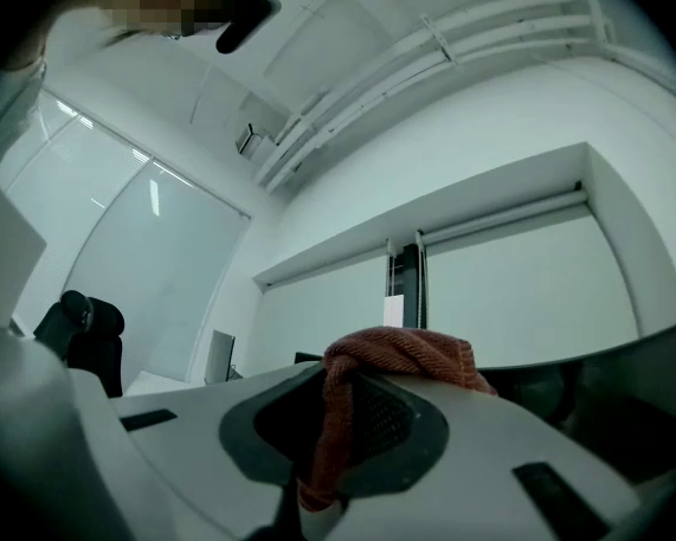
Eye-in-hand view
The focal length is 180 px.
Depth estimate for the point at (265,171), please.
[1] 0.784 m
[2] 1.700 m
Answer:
2
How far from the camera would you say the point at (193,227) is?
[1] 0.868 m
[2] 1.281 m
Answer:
2
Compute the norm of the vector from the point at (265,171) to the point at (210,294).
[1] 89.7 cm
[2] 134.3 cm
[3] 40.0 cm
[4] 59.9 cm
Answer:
2
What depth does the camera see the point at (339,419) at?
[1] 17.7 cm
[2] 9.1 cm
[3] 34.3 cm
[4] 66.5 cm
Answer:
2
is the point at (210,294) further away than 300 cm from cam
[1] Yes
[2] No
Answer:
2
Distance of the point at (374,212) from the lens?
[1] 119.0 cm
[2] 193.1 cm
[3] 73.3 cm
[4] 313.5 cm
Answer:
3
